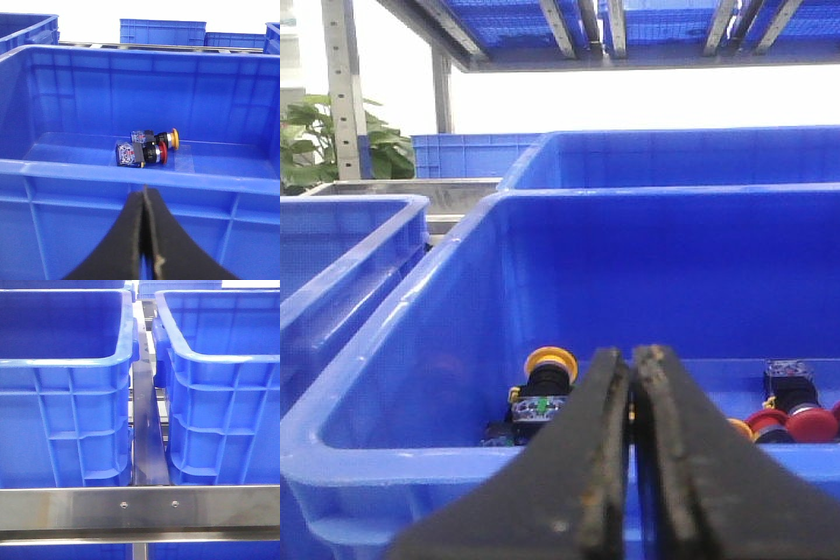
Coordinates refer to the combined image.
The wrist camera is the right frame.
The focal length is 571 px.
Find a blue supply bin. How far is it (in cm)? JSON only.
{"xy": [408, 385], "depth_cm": 27.8}
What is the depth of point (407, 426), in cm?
27.4
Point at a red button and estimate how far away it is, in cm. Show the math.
Location: (811, 422)
Edges: (786, 425), (838, 425)
Size in the image = 838 − 786 = 52 px
Physical size ≈ 3.6 cm
Distance from the camera = focal length × physical size / size in the image = 571 × 3.6 / 52 = 39.5 cm
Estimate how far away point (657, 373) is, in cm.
10.3
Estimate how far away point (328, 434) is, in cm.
20.4
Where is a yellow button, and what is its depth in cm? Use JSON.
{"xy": [549, 364], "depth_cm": 40.7}
